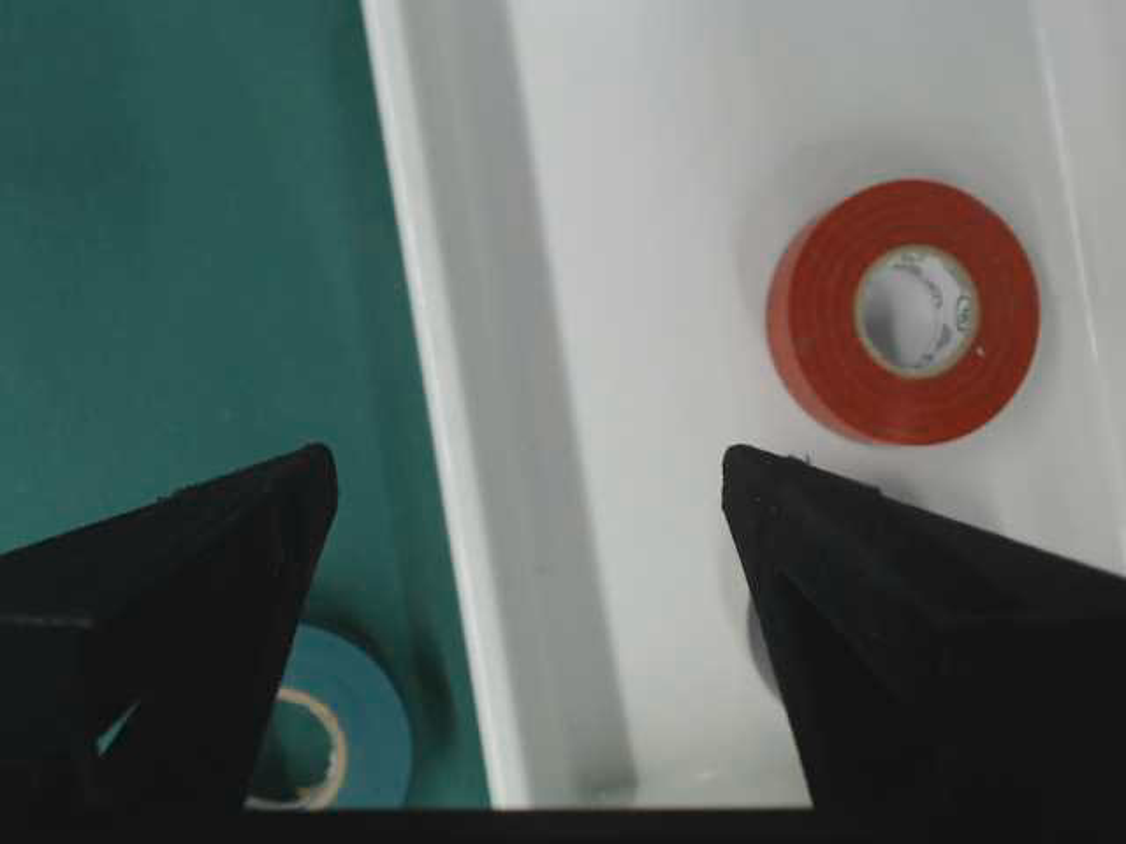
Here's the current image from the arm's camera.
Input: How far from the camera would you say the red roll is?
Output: 0.312 m
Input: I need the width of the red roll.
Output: 0.075 m
